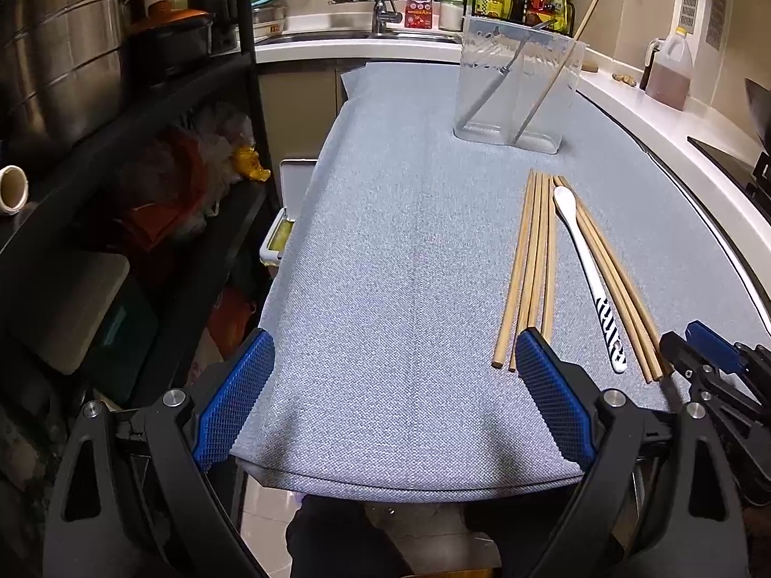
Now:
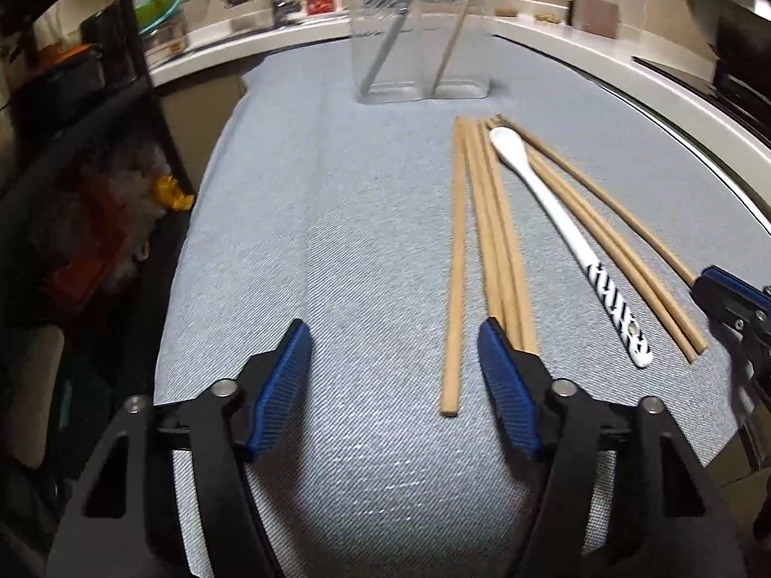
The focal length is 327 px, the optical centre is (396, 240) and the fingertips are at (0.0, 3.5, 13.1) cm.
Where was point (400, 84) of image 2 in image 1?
[489, 126]
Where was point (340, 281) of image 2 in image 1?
[437, 271]
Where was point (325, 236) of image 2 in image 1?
[428, 239]
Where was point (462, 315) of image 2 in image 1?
[512, 310]
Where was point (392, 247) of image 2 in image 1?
[473, 257]
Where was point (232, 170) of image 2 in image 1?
[350, 170]
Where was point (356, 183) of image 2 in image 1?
[451, 206]
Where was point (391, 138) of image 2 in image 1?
[479, 176]
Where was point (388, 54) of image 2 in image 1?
[485, 101]
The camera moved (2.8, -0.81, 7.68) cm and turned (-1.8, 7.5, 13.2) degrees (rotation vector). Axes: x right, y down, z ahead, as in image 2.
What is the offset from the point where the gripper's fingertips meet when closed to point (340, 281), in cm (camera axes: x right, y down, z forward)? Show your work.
In image 1: (437, 271)
Lens distortion: small
With the camera's turn undone = (437, 271) rotated by (1.8, -7.5, -13.2) degrees = (399, 255)
Parallax in x = 399 - 340 = 59 px
Pixels from centre = 399 - 396 = 3 px
Depth = (focal length × move right - pixels from centre × move ahead) / parallax = (327 × 2.8 - 3 × 7.68) / 59 = (915.6 - 23.04) / 59 = 892.56 / 59 = 15.1 cm
Right of the camera = (x - centre x) × depth / focal length = (340 - 396) × 15.1 / 327 = -2.6 cm
Down from the camera = (y - centre y) × depth / focal length = (281 - 240) × 15.1 / 327 = 1.9 cm
Offset = (right, down, depth) - fingertips = (-2.6, 1.9, 15.1) - (0.0, 3.5, 13.1) = (-2.6, -1.6, 2.0) cm
Between the fingers? no
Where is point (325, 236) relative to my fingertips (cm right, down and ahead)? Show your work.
In image 1: (428, 239)
Lens distortion: small
With the camera's turn undone = (428, 239) rotated by (1.8, -7.5, -13.2) degrees = (383, 226)
Parallax in x = 383 - 325 = 58 px
Pixels from centre = 383 - 396 = -13 px
Depth = (focal length × move right - pixels from centre × move ahead) / parallax = (327 × 2.8 - (-13) × 7.68) / 58 = (915.6 - (-99.84)) / 58 = 1015.44 / 58 = 17.5 cm
Right of the camera = (x - centre x) × depth / focal length = (325 - 396) × 17.5 / 327 = -3.8 cm
Down from the camera = (y - centre y) × depth / focal length = (236 - 240) × 17.5 / 327 = -0.2 cm
Offset = (right, down, depth) - fingertips = (-3.8, -0.2, 17.5) - (0.0, 3.5, 13.1) = (-3.8, -3.7, 4.4) cm
Between the fingers? no
